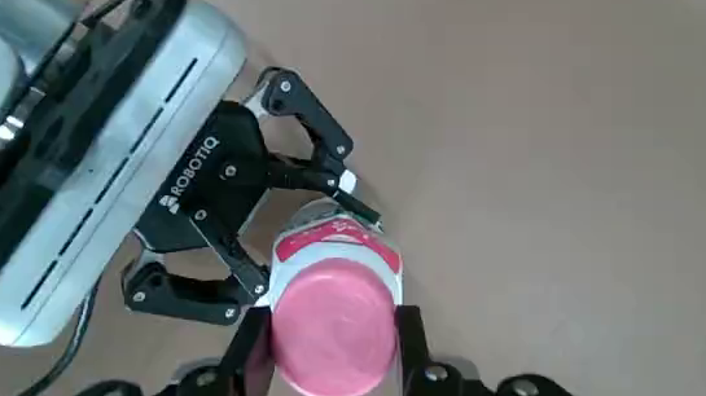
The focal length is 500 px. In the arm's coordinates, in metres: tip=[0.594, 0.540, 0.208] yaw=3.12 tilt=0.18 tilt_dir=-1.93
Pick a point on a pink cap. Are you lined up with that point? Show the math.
Pink cap: at (334, 339)
Spot straight below the gripper: (337, 326)
Offset right in the picture ~ 0.000 m
Offset up in the picture ~ 0.000 m
Picture right, in the arm's axes = (cos(yaw), sin(yaw)) = (cos(3.12), sin(3.12)) = (-1.000, 0.022)
Picture up, in the arm's axes = (-sin(yaw), cos(yaw)) = (-0.022, -1.000)
Move = offset right * picture right + offset up * picture up = 0.000 * (-1.000, 0.022) + 0.000 * (-0.022, -1.000) = (0.000, 0.000) m
Goal = tip + move = (0.594, 0.540) + (0.000, 0.000) = (0.594, 0.540) m
Length of the move = sqrt(0.000**2 + 0.000**2) = 0.000 m
Lined up (within 0.02 m)? 0.000 < 0.02, so yes
